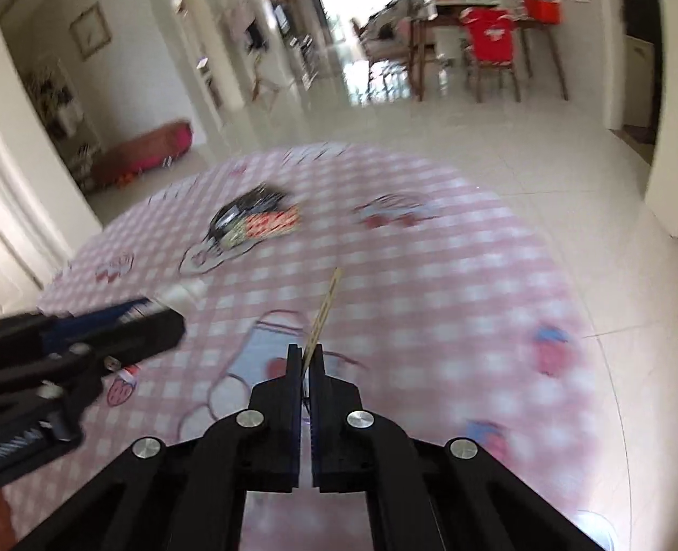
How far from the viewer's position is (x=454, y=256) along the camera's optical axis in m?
0.21

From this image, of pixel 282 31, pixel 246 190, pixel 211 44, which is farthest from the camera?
pixel 282 31

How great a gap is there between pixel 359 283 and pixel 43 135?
6.319ft

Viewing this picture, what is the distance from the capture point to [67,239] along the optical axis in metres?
1.33

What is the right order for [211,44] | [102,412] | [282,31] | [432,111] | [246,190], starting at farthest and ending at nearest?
[282,31]
[211,44]
[432,111]
[246,190]
[102,412]

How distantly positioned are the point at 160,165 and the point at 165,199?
3007mm

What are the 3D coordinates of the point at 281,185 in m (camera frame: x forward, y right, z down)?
(0.333, -0.059, -0.094)

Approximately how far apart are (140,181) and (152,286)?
3.06m

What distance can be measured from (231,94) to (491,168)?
3310mm

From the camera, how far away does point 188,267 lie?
266 millimetres

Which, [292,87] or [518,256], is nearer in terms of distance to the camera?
[518,256]

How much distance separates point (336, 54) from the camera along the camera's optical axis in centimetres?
424.5

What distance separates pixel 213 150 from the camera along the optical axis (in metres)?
2.66

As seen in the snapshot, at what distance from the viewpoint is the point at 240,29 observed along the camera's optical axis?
303.8 cm

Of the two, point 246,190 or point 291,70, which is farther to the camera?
point 291,70

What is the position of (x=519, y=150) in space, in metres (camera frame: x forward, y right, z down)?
(1.612, 1.054, -0.701)

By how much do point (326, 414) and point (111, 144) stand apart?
3.84 m

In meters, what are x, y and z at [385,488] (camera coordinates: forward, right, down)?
(0.060, 0.011, 0.045)

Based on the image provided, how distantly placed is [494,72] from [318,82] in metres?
2.20

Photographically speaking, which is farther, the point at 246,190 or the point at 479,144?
the point at 479,144

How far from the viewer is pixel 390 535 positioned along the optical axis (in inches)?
1.85

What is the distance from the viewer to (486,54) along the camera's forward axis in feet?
6.28

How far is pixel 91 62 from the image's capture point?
205.0 centimetres
